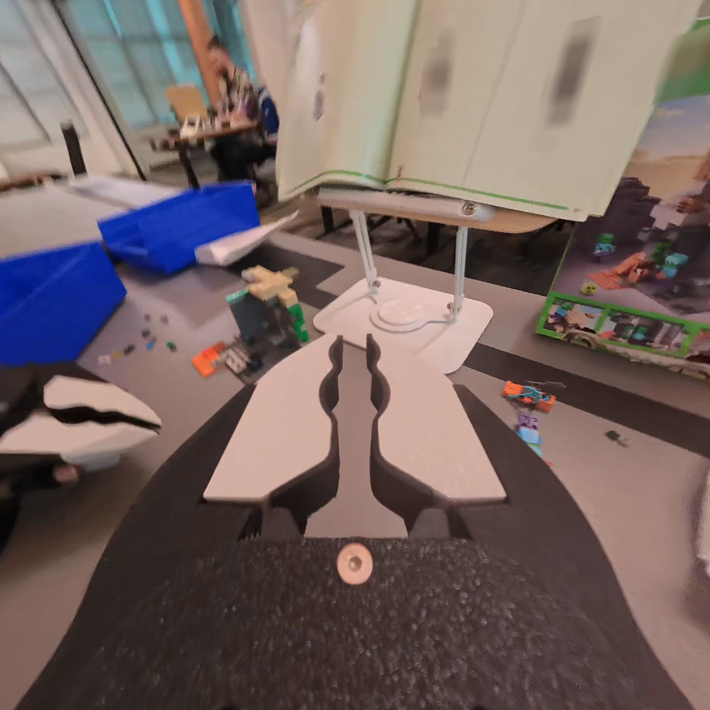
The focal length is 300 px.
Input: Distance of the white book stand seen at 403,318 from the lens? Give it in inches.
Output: 16.3
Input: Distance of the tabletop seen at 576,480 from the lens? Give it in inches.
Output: 9.6
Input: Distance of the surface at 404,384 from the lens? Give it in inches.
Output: 3.7
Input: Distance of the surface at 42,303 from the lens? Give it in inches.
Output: 15.8
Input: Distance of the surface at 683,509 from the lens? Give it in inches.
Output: 8.7
